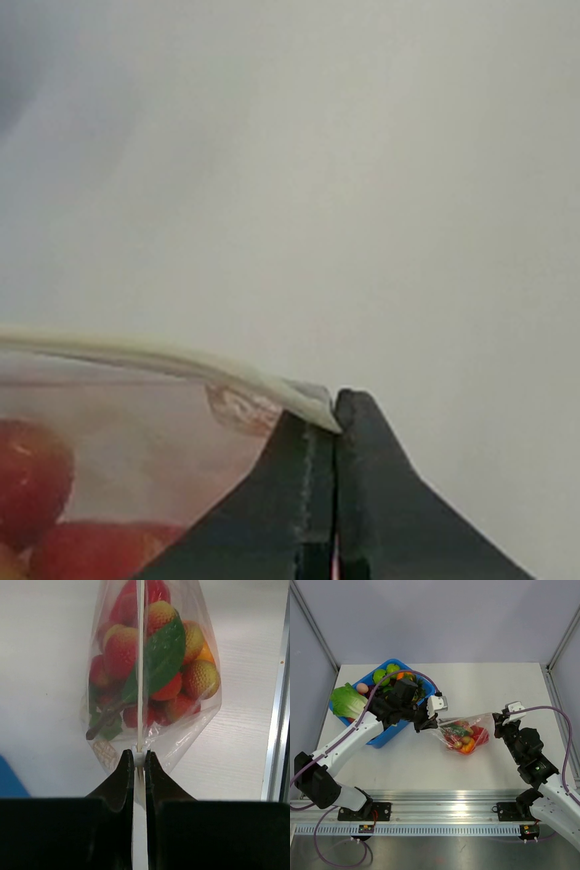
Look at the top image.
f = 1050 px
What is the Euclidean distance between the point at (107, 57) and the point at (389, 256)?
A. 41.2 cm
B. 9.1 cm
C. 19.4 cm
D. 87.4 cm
C. 19.4 cm
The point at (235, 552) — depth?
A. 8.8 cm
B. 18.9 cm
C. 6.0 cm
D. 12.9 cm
A. 8.8 cm
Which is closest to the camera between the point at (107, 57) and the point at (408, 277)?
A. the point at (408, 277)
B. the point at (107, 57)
A. the point at (408, 277)
